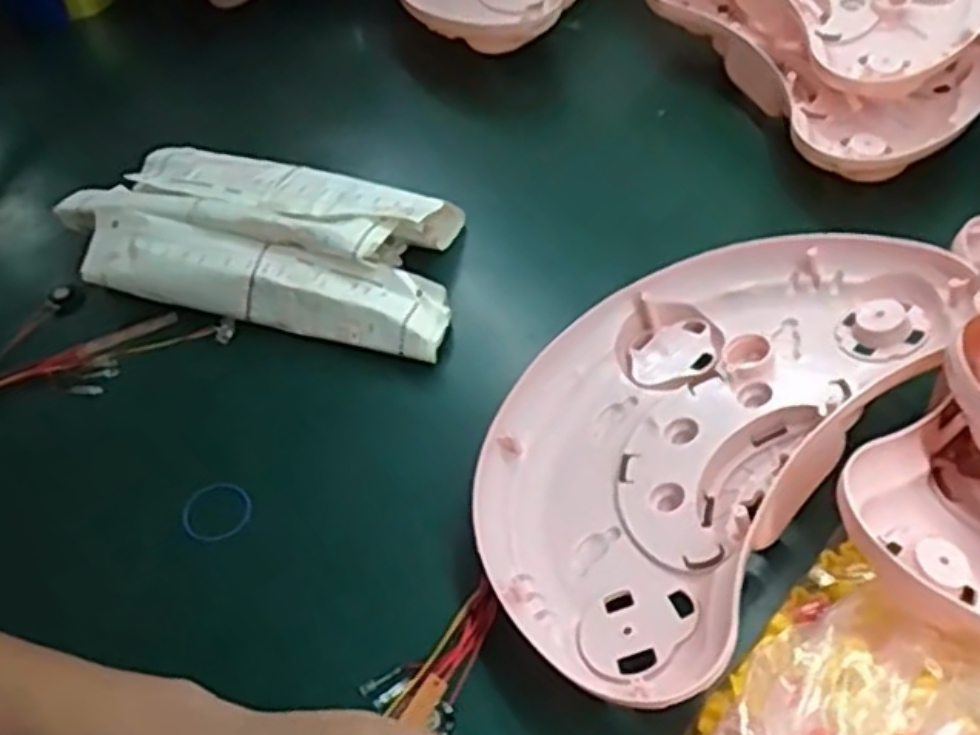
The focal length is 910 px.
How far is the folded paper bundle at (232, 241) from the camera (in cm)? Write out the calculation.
Opposite edges: (55, 204), (446, 290)
Physical span ≈ 32.5 cm
Apparent span = √((446 − 55)² + (290 − 204)²) = 400 px
Distance = focal length × physical span ÷ apparent span = 910 × 32.5 ÷ 400 = 73.9 cm
